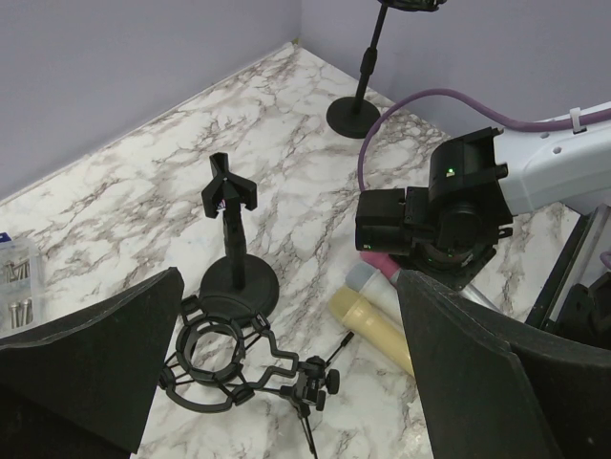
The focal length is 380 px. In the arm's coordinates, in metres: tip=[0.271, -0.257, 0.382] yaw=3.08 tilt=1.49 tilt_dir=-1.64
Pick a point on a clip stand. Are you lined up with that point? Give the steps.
Clip stand: at (241, 274)
Going straight down, the gripper lands at: (270, 425)
Offset right in the picture ≈ -0.048 m
Offset up in the picture ≈ 0.163 m
Picture right, in the arm's axes = (cos(yaw), sin(yaw)) = (cos(3.08), sin(3.08)) = (-0.998, 0.062)
Picture up, in the arm's axes = (-sin(yaw), cos(yaw)) = (-0.062, -0.998)
Move = offset right × picture right + offset up × picture up = -0.048 × (-0.998, 0.062) + 0.163 × (-0.062, -0.998) = (0.038, -0.166) m
New position = tip + move = (0.271, -0.257) + (0.038, -0.166) = (0.309, -0.423) m
Length of the move = √(0.038² + (-0.166)²) = 0.170 m
Lined up (within 0.02 m)? 0.170 ≥ 0.02, so no
